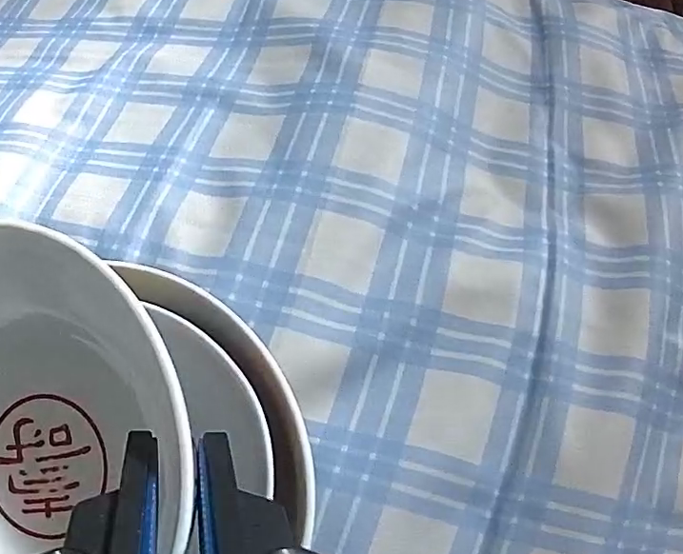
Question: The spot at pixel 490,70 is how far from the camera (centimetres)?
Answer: 28.4 centimetres

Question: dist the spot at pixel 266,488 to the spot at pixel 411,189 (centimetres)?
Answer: 14.6 centimetres

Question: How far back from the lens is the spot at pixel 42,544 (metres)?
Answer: 0.133 metres

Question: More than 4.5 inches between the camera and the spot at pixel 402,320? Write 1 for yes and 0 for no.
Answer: 1

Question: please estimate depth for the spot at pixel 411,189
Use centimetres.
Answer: 24.4 centimetres

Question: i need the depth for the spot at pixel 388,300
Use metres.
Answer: 0.219 metres

